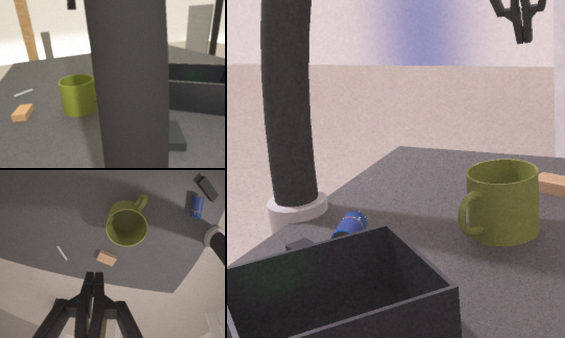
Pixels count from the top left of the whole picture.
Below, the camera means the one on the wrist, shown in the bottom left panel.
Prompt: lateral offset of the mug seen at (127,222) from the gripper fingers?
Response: For the mug seen at (127,222): 6.4 cm to the right.

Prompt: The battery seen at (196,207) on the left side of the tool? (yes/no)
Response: no

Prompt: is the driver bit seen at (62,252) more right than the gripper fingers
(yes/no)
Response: no

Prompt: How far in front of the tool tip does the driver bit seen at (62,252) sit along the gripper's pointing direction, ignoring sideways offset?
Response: Estimated 26.8 cm.

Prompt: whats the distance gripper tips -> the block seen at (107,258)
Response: Around 28.3 cm, I'd say.

